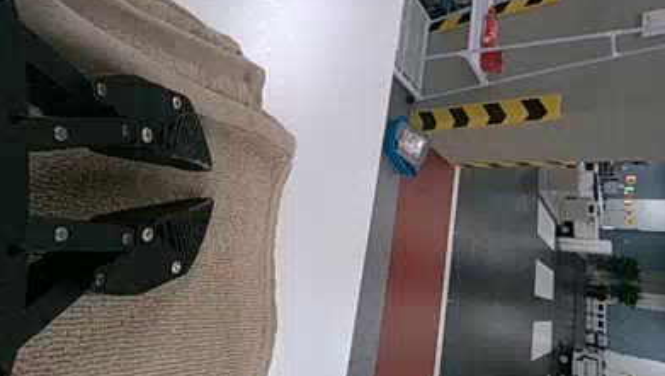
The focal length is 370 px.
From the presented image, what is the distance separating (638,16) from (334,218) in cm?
202.2

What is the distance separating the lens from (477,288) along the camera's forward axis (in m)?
3.341

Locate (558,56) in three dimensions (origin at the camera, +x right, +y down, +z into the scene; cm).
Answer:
(111.0, -64.4, 177.4)

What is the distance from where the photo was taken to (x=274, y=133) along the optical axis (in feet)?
0.878

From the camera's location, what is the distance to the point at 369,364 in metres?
1.983

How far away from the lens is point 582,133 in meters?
1.891

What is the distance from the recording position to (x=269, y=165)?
0.895 feet

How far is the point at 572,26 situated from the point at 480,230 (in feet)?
6.721

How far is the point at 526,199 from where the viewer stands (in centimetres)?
499.7

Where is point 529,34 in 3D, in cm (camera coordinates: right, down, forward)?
(103.5, -80.4, 189.7)

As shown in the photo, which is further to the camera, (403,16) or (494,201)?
(494,201)

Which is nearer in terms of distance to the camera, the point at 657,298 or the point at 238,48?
the point at 238,48

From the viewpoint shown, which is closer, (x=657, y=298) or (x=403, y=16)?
(x=403, y=16)

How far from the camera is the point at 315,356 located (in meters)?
0.334

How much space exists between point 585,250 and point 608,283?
221.20 inches

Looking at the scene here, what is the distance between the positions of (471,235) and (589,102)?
177.1 cm

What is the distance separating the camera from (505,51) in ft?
6.378

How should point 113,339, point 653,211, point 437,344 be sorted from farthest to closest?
point 653,211 → point 437,344 → point 113,339

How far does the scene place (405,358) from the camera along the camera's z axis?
2291mm

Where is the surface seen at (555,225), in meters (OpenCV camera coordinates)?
(4.398, 0.737, 7.200)

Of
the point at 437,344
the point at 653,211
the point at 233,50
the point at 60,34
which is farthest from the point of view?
the point at 653,211

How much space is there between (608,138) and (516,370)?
3.718 m

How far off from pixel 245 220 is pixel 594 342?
14643 millimetres
